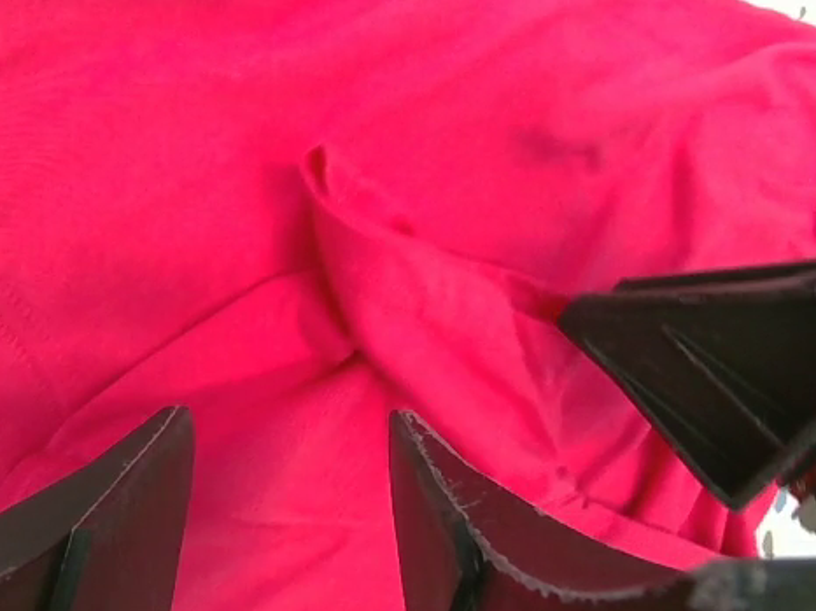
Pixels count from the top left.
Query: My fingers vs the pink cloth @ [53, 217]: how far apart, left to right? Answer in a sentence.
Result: Measured sideways from the fingers, the position of the pink cloth @ [53, 217] is 0.06 m to the left.
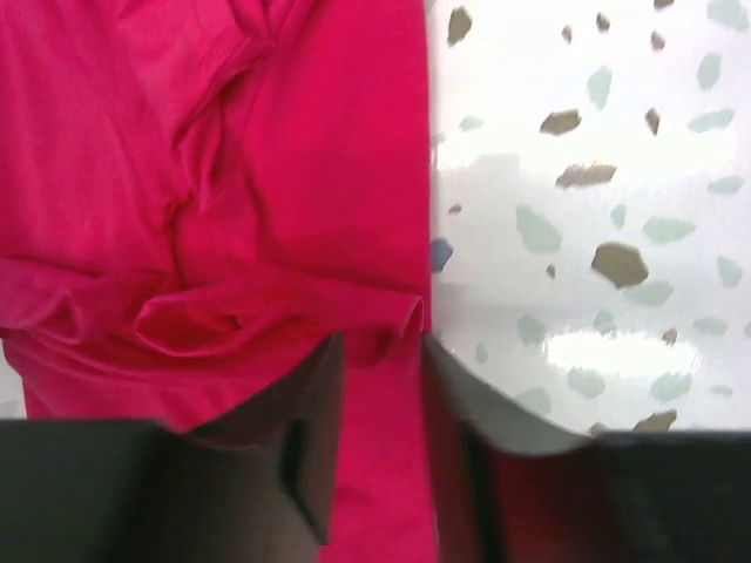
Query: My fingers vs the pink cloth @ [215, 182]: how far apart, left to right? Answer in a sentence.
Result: Measured sideways from the fingers, the position of the pink cloth @ [215, 182] is 0.06 m to the left.
